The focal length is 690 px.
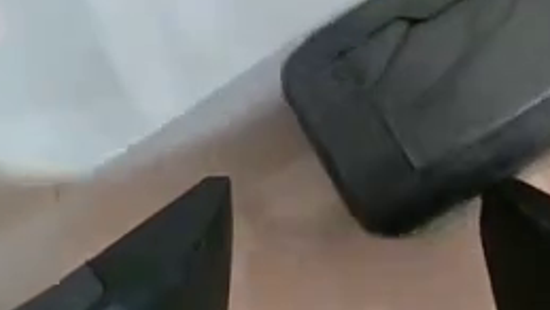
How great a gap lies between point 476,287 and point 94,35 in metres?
0.127

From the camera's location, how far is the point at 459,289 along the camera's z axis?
184 millimetres

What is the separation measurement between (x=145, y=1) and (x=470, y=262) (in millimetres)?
115

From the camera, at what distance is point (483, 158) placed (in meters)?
0.092

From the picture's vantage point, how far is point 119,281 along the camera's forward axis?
0.071 metres

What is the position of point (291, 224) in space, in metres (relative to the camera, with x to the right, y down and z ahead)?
(0.005, 0.018, 0.192)

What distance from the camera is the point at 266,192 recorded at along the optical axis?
19.2cm

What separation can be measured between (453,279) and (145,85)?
0.100 metres

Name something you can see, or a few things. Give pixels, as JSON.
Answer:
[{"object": "small dark block", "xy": [506, 45]}]

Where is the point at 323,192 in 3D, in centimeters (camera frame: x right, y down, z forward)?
(1.3, 1.0, 18.9)

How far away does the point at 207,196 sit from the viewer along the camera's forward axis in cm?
9.5

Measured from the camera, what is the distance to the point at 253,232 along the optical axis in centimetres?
19.4

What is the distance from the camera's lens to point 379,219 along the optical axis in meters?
0.095

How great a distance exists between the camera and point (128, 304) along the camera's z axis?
0.220 ft
